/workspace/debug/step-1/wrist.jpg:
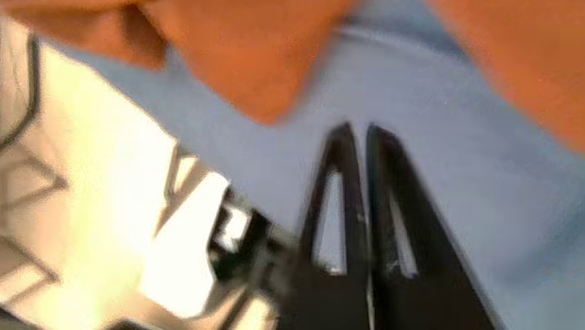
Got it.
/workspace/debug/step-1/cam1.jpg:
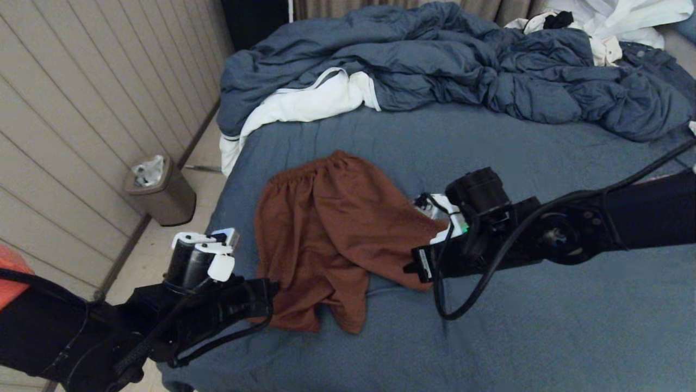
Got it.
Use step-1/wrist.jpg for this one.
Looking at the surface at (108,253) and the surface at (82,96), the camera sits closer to the surface at (82,96).
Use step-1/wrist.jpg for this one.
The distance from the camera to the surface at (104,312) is 1.72 meters.
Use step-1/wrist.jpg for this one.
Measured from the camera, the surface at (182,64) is 0.29 meters away.
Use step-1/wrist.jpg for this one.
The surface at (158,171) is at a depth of 1.30 meters.
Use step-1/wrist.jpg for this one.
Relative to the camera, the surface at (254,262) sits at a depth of 0.88 meters.
